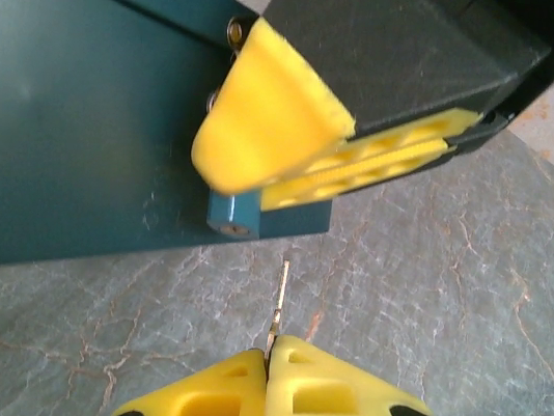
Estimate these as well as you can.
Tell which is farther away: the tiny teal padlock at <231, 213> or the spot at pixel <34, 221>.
The tiny teal padlock at <231, 213>
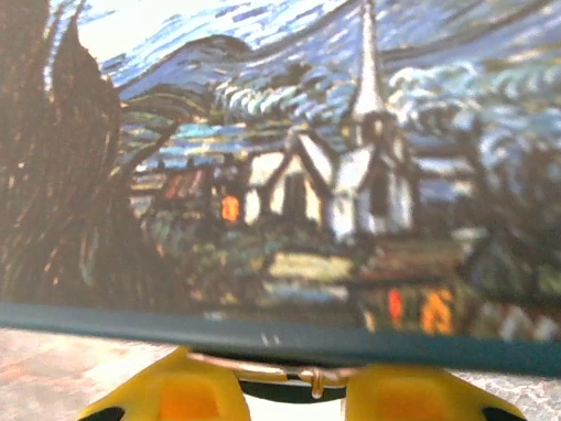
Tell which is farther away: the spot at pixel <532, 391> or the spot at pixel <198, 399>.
The spot at pixel <532, 391>
